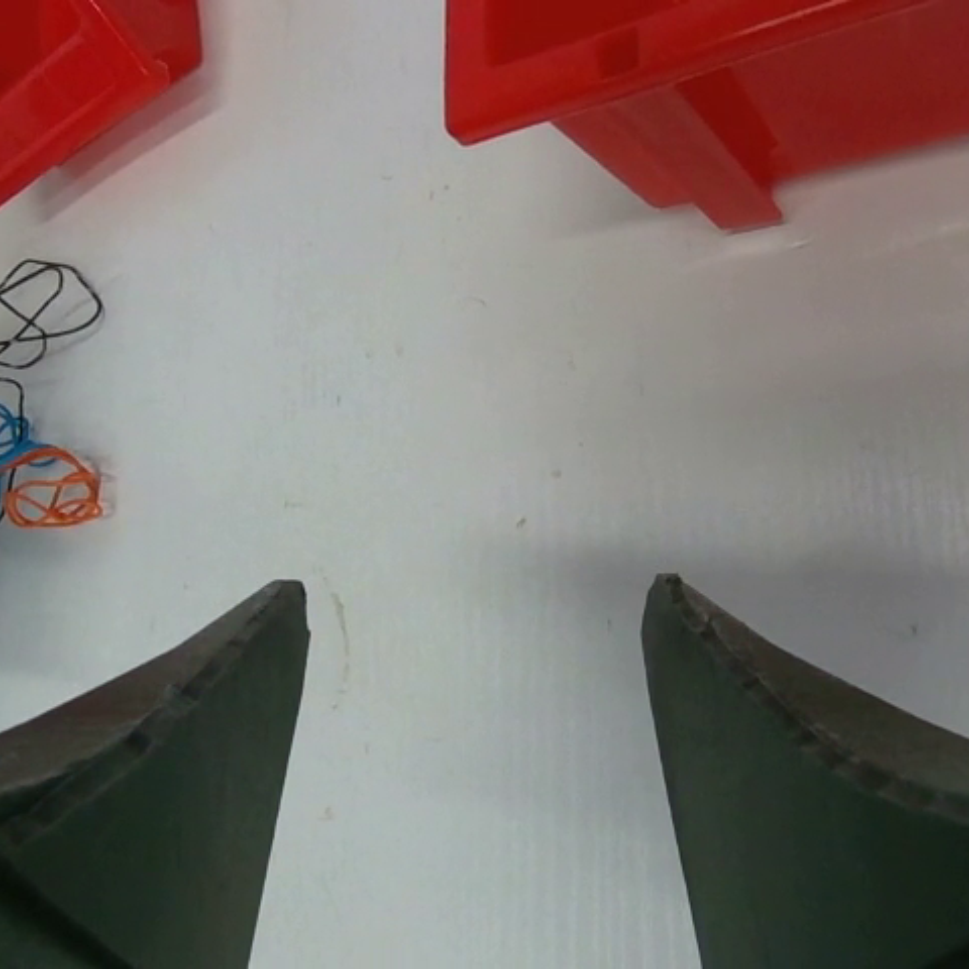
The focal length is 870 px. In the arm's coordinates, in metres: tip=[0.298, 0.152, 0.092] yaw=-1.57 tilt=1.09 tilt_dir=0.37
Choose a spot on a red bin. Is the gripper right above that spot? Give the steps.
Red bin: at (723, 95)
Spot straight below the gripper: (660, 588)
Gap right in the image ~ 0.040 m
Gap up in the image ~ 0.087 m
Image right, in the arm's axes = (cos(yaw), sin(yaw)) = (cos(-1.57), sin(-1.57)) = (0.001, -1.000)
Image up, in the arm's axes = (-sin(yaw), cos(yaw)) = (1.000, 0.001)
Move = gap right * image right + gap up * image up = 0.040 * (0.001, -1.000) + 0.087 * (1.000, 0.001) = (0.087, -0.040) m
Target = tip + move = (0.298, 0.152) + (0.087, -0.040) = (0.385, 0.112) m
Length of the move = sqrt(0.087**2 + (-0.040)**2) = 0.096 m
Lined up (within 0.02 m)? 0.096 >= 0.02, so no
